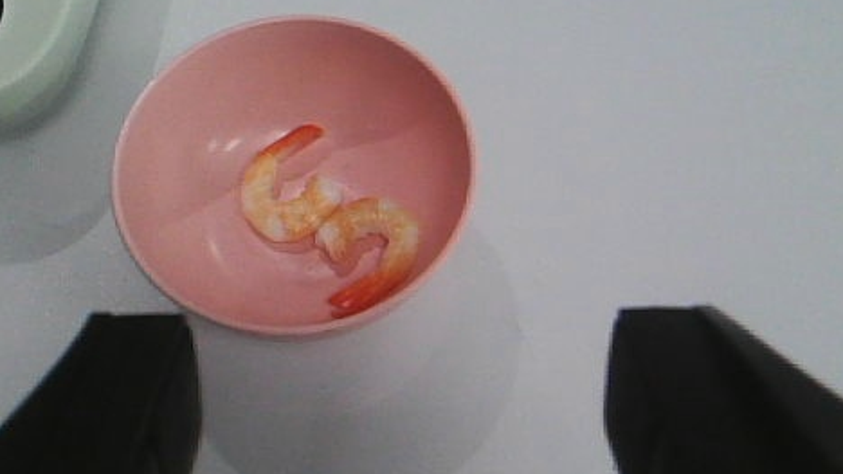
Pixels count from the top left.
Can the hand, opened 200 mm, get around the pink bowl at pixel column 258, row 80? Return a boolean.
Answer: true
